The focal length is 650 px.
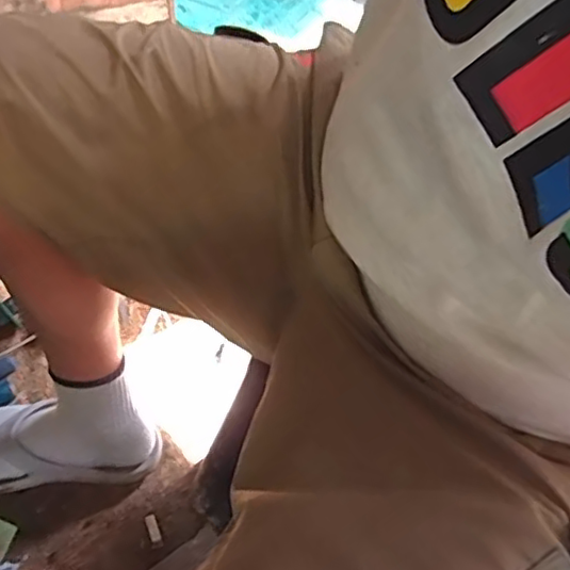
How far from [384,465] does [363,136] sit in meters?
0.15

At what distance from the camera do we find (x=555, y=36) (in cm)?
21.6

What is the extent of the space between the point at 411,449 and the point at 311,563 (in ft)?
0.24

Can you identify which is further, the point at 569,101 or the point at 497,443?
the point at 497,443

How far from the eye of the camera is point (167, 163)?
1.397 feet

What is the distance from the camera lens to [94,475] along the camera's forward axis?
715mm

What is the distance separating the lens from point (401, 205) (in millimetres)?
306

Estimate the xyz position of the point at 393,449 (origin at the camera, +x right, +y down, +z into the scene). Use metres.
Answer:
(0.052, 0.081, 0.325)

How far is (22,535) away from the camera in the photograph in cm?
69.1

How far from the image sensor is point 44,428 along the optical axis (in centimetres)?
67.5

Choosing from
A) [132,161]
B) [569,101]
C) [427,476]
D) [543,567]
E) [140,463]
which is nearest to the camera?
[569,101]

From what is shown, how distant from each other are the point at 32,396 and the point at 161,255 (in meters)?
0.44

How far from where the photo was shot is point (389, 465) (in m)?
0.32

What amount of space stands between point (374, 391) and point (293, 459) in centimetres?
5.6

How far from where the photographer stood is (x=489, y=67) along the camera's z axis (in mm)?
229

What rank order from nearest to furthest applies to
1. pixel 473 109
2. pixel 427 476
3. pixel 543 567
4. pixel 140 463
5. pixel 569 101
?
pixel 569 101 < pixel 473 109 < pixel 543 567 < pixel 427 476 < pixel 140 463

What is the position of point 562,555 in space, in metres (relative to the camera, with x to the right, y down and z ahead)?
(0.112, 0.111, 0.278)

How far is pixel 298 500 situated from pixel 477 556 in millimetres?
85

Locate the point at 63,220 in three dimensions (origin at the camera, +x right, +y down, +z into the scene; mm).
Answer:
(-156, -46, 449)

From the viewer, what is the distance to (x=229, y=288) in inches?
18.22

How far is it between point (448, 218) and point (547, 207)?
0.209ft

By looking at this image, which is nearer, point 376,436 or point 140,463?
point 376,436

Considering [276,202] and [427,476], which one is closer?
[427,476]
